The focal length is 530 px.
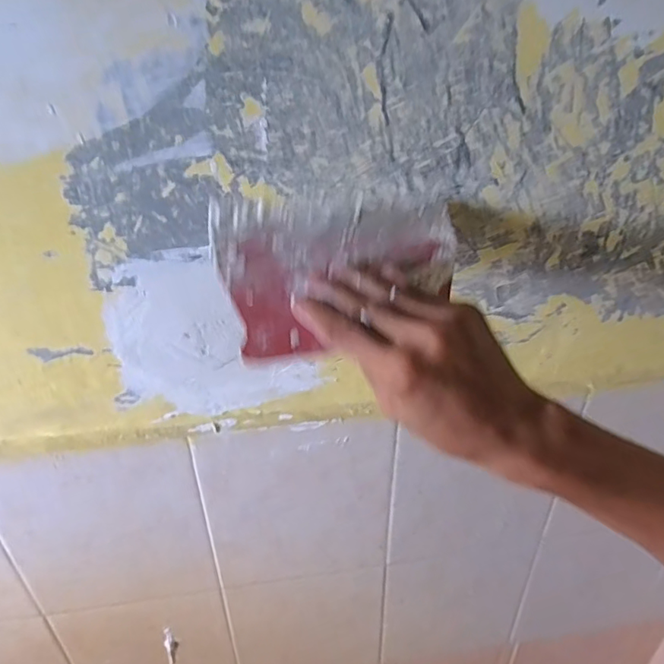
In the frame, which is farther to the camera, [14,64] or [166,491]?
[166,491]

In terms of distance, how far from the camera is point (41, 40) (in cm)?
31.2

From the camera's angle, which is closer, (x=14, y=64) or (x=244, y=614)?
(x=14, y=64)

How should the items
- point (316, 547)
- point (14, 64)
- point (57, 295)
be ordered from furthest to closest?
point (316, 547)
point (57, 295)
point (14, 64)

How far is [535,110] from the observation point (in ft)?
1.255

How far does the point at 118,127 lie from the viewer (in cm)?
34.4

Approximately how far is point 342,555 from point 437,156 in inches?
18.71

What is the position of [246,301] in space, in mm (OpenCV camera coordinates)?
(-57, -20, 351)

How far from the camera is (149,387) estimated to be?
1.525ft

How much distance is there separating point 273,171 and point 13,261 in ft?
0.660

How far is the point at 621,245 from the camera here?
45.7cm

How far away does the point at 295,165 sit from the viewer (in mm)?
376

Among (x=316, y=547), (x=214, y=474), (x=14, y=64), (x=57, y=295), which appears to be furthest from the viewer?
(x=316, y=547)

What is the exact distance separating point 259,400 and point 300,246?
0.589 ft

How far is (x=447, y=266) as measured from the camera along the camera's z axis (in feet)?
1.221

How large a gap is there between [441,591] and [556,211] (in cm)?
53.2

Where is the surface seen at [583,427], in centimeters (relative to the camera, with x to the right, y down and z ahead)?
(14.8, 5.6, 31.3)

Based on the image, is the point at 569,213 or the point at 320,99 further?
the point at 569,213

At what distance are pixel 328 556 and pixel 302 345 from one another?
401 mm

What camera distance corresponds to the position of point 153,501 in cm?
53.5

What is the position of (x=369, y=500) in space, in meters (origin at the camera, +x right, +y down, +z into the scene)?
(0.041, 0.185, 0.580)

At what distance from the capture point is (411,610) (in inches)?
28.81
